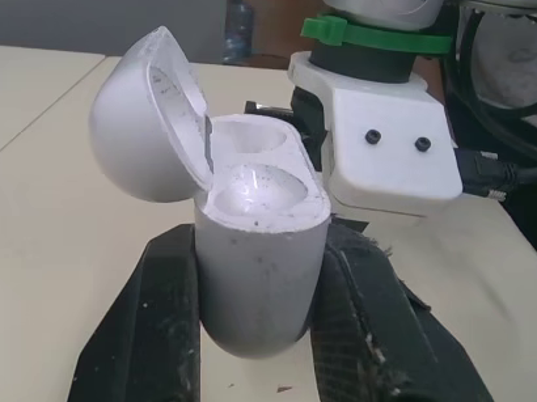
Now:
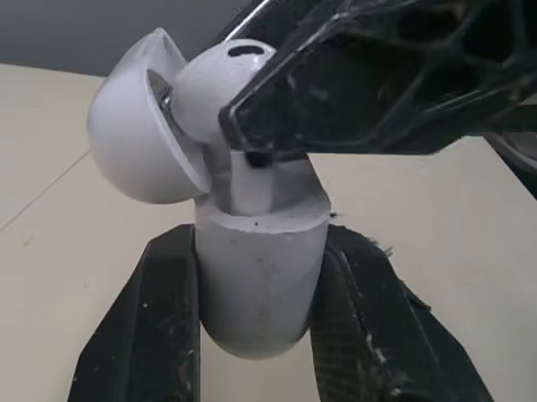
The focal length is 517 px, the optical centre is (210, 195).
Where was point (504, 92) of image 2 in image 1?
moved
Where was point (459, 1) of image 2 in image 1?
moved
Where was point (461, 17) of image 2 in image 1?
moved
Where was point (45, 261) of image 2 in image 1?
out of view
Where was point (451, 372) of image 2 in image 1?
on the gripper
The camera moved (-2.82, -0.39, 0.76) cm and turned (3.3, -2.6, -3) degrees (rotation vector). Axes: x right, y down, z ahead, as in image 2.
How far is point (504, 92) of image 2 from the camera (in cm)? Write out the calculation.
In image 1: it moved, so can't triangulate
Depth by eye ≈ 7.0 cm
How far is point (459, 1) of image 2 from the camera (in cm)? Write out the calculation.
In image 1: it moved, so can't triangulate
Depth by eye ≈ 6.3 cm
